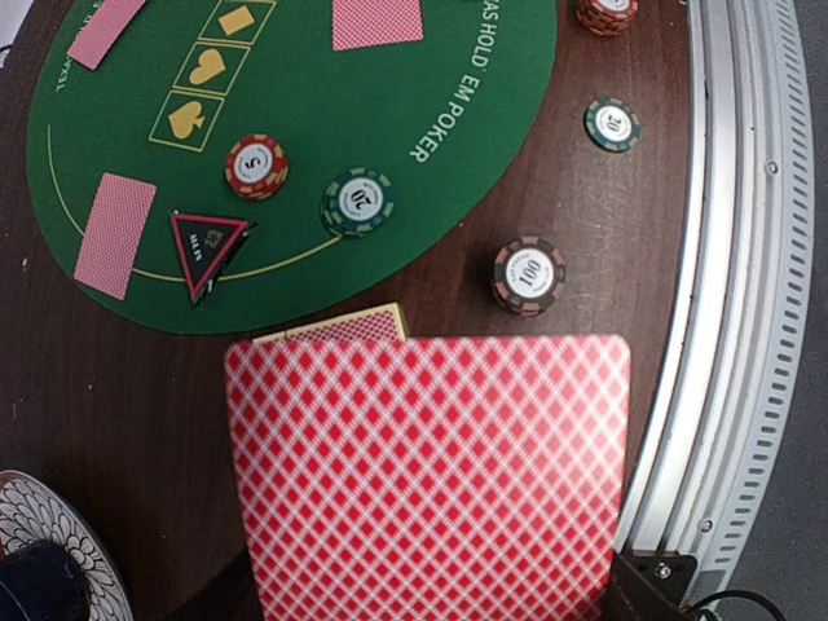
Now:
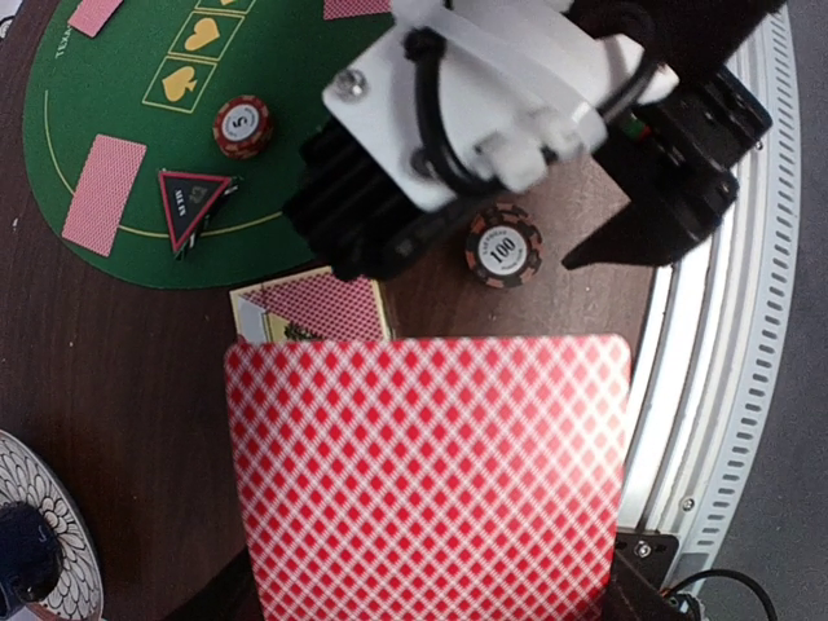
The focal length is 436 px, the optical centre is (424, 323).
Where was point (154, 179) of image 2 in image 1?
[167, 221]
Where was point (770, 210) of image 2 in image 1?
[785, 234]
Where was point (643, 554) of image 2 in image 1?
[663, 575]
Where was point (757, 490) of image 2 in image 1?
[772, 508]
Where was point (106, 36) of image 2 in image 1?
[108, 69]
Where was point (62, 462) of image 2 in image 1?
[86, 501]
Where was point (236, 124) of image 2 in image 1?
[248, 165]
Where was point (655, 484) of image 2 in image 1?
[674, 507]
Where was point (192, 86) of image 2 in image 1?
[199, 122]
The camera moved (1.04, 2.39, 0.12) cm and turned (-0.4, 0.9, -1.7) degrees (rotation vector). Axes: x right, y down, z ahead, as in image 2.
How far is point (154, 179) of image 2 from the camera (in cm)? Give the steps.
In image 1: (167, 221)
Lens distortion: too large to triangulate
Depth by eye: about 26.2 cm
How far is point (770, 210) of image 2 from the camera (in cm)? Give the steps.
In image 1: (785, 234)
Lens distortion: too large to triangulate
Depth by eye: about 25.0 cm
